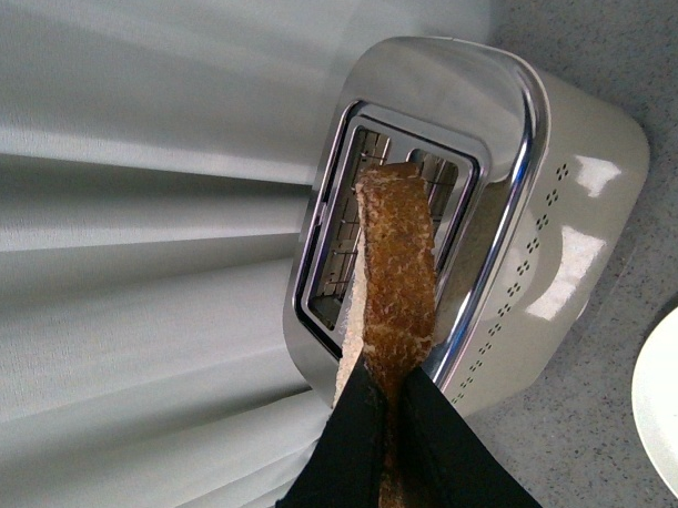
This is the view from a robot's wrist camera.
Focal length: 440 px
What's the distance from my viewpoint to pixel x=540, y=397? Reply in plain English. Answer: It's about 385 mm away.
So how far away from us is pixel x=186, y=254 in this picture? Reply in plain English. Answer: 375 mm or so.
How far is pixel x=252, y=230 from where the picture was taken? Reply in plain English. Answer: 379 mm.
Taking depth into account, what's the distance between pixel x=71, y=108 and pixel x=186, y=254? Reply in plain English. Answer: Just about 140 mm.
Please report the distance between the lens and pixel x=149, y=72. Reply in plain English. Answer: 311 mm from the camera.
how much further is pixel x=243, y=211 than pixel x=71, y=108 from the cam
Reply in plain English. Answer: Depth difference is 95 mm.
